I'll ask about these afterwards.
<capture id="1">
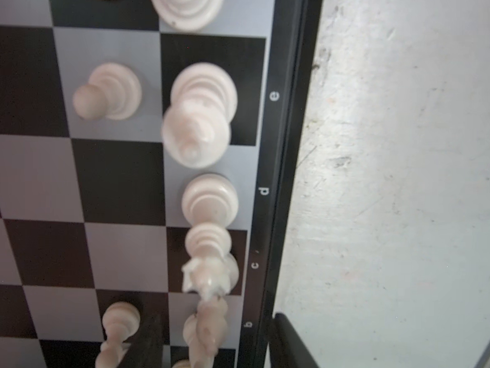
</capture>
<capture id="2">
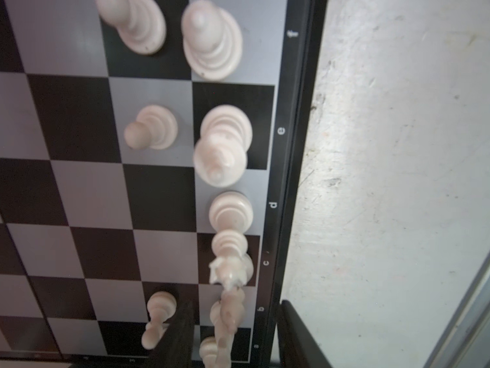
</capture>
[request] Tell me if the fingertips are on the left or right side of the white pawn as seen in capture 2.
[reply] Right
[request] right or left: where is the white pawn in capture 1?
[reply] Left
